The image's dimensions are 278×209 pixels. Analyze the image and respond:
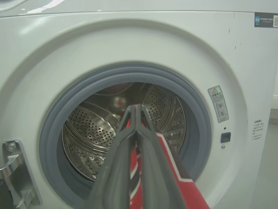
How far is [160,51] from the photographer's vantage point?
23.8 centimetres

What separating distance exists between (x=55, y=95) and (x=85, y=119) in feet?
1.426

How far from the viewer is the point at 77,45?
0.212 metres

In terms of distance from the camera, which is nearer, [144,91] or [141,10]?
[141,10]

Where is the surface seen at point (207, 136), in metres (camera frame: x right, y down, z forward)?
(0.146, 0.069, 0.306)

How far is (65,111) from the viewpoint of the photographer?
23.7cm

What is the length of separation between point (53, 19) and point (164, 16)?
0.158 m

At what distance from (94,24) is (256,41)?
11.13 inches

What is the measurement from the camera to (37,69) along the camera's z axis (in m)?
0.212

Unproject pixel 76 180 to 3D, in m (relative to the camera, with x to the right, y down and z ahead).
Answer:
(-0.144, 0.173, 0.326)

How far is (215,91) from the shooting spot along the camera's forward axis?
28.2cm

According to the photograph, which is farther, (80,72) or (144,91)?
(144,91)

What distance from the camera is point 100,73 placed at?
0.760 feet

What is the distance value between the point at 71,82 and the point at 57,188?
208mm

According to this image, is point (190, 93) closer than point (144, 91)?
Yes

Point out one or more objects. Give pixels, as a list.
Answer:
- steel drum [90,131]

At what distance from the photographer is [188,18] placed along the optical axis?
21.8 cm

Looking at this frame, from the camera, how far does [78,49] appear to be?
0.215 meters
